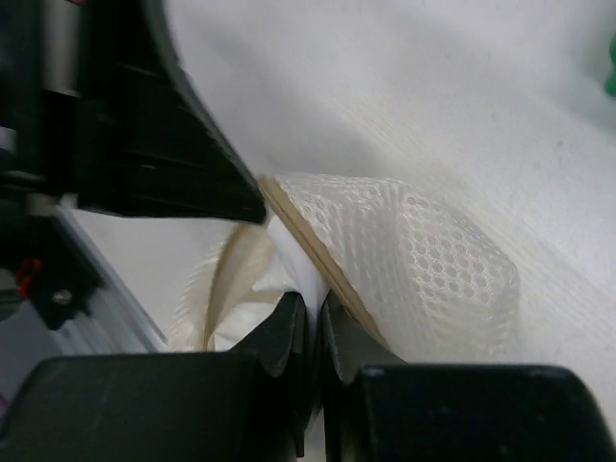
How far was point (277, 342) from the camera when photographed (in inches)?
3.42

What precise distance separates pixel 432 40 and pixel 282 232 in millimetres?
219

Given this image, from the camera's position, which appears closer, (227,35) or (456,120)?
(456,120)

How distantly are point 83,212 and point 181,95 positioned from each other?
0.271 metres

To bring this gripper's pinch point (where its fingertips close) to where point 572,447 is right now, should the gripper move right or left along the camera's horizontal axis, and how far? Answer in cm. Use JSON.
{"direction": "right", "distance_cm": 2.1}

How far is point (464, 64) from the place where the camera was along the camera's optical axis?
261 mm

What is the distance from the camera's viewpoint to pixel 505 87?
0.827ft

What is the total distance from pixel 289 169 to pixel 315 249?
0.599 feet

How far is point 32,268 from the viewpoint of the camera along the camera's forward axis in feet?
1.164

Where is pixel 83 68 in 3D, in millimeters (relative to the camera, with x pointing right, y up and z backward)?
(-77, 56, -124)

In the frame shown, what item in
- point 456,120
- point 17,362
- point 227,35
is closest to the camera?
point 456,120

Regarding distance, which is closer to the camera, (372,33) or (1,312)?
(372,33)

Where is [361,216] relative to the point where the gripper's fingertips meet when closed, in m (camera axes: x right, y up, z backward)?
(0.019, 0.026, -0.001)

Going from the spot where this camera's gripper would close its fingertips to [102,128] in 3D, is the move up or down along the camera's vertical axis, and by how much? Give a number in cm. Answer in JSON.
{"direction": "up", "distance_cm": 5.9}

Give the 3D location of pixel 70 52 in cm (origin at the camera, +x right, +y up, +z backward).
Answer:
(-7.9, 5.9, -12.0)

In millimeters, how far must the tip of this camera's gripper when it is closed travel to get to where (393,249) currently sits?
41

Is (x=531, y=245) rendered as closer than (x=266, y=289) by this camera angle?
No

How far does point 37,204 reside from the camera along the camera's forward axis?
136 mm

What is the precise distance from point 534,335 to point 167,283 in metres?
0.280

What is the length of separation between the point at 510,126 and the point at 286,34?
187mm

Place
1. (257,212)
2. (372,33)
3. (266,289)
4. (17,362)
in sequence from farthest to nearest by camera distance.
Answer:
1. (17,362)
2. (372,33)
3. (257,212)
4. (266,289)

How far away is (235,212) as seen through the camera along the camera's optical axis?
0.191 m

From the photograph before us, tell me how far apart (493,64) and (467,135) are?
0.166ft

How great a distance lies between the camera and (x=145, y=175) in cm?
16.6

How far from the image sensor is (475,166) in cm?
25.5

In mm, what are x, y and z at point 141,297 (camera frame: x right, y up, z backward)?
(-153, -54, -332)

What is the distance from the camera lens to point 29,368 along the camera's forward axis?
361mm
